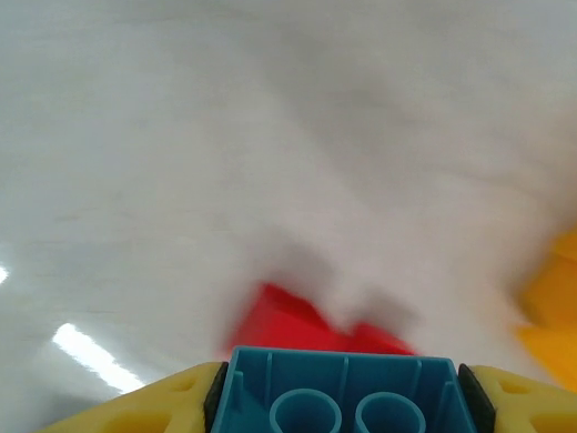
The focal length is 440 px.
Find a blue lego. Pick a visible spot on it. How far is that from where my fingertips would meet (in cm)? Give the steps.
Where the fingertips would meet: pixel (349, 391), depth: about 9.3 cm
Blue lego: pixel (309, 420), depth: about 8.5 cm
Ahead = object depth - fingertip depth = 8.5 - 9.3 = -0.8 cm
Right of the fingertips: about -0.8 cm
Down from the fingertips: about 0.3 cm
Total distance = sqrt(ahead^2 + right^2 + down^2) = sqrt((-0.8)^2 + (-0.8)^2 + 0.3^2) = 1.2 cm
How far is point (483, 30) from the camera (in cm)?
19.6
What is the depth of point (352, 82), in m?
0.181
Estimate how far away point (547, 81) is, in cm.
21.4
